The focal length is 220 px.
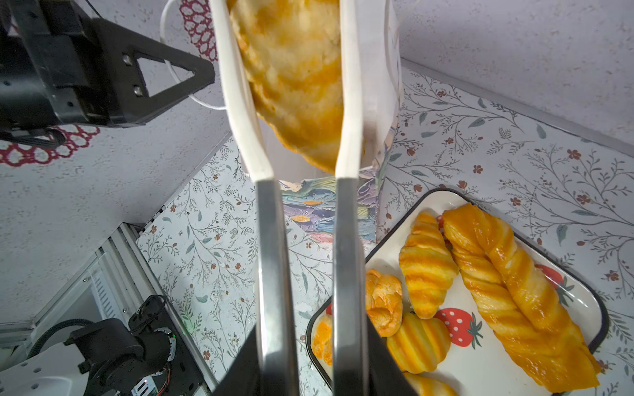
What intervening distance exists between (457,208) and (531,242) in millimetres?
121

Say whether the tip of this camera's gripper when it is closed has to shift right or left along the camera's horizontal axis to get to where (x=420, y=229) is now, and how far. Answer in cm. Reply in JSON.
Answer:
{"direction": "right", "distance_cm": 17.0}

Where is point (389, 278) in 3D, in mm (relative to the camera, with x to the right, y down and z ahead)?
(115, 123, 340)

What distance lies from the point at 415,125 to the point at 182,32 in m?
0.512

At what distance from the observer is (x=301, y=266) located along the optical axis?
0.416m

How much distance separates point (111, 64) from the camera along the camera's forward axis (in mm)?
161

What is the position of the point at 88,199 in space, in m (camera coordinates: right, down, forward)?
(-0.490, 0.013, 0.478)

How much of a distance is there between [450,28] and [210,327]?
2.354 ft

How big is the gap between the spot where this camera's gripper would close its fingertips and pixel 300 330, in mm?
331

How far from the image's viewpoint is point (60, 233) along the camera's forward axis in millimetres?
472

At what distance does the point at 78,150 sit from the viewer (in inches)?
16.74

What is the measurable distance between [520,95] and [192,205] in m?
0.740

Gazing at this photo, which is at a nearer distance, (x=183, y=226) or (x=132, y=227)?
(x=183, y=226)

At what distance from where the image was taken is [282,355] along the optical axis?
0.198 ft

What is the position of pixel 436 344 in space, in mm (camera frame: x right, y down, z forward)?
(164, 190, 297)

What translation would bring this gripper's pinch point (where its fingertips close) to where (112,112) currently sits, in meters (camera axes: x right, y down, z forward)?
(-0.152, -0.107, 0.072)

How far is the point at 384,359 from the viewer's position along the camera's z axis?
0.067 m

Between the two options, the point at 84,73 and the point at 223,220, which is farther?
the point at 223,220

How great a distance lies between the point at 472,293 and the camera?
1.046 feet

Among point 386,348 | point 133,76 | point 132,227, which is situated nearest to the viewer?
point 386,348

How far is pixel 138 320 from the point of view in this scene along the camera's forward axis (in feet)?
1.451

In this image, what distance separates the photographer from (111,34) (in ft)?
0.526

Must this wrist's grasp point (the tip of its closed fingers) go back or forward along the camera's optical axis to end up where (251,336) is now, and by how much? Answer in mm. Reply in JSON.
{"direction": "back", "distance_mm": 18}

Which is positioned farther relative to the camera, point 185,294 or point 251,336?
point 185,294

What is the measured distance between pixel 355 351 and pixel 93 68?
0.224m

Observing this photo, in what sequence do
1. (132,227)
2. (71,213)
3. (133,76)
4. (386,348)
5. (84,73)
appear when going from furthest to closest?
(132,227) → (71,213) → (133,76) → (84,73) → (386,348)

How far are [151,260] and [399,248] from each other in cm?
53.1
